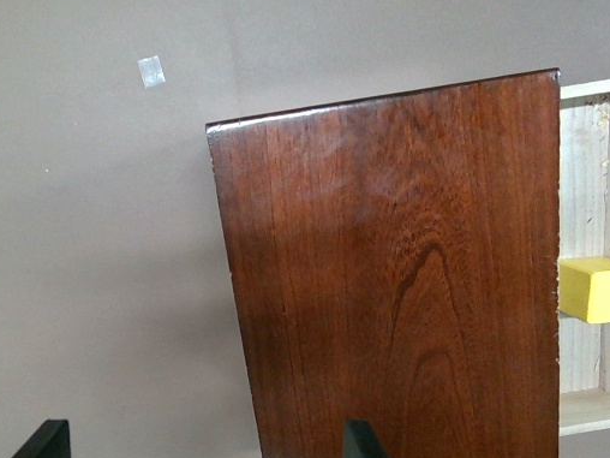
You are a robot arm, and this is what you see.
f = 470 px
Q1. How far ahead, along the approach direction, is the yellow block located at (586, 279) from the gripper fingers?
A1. I'd say 24.8 centimetres.

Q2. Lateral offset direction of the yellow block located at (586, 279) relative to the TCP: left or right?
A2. Confirmed: right.

